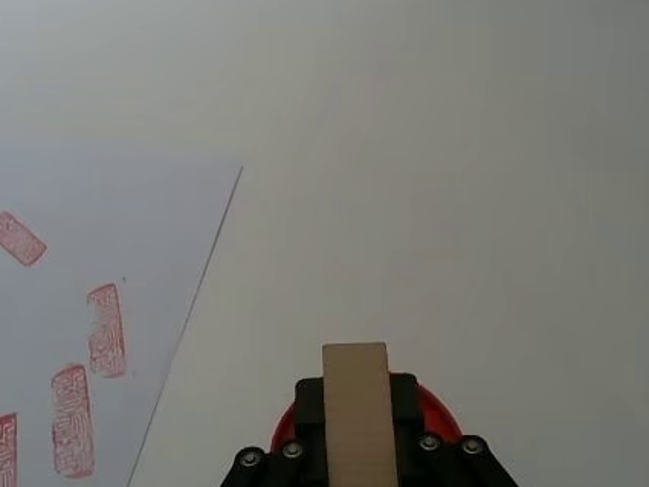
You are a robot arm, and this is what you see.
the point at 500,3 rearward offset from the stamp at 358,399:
8.8 inches
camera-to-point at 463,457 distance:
5.7 inches
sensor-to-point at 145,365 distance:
8.9 inches
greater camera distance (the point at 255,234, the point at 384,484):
the point at 255,234
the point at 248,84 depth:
12.9 inches
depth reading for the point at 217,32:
14.1 inches
